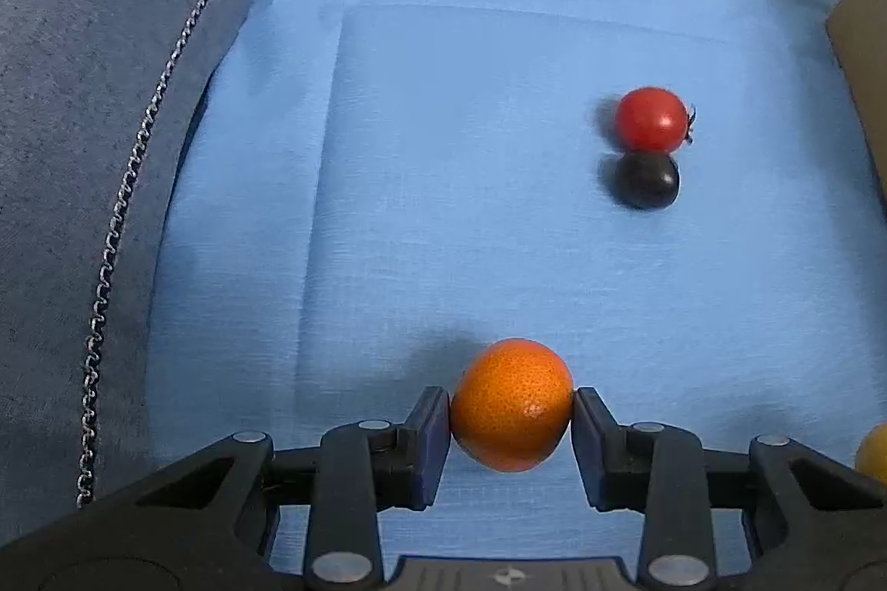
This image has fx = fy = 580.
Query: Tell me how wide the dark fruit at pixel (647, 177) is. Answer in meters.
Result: 0.028 meters
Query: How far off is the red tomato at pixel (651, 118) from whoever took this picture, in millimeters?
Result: 235 millimeters
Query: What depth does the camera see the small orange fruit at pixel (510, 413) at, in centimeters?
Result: 13.8 centimeters
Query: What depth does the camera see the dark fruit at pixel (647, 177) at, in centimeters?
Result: 22.9 centimeters
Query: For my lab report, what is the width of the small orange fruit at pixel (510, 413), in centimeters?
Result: 3.0 centimeters
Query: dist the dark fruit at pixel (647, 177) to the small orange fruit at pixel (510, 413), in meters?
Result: 0.129 meters
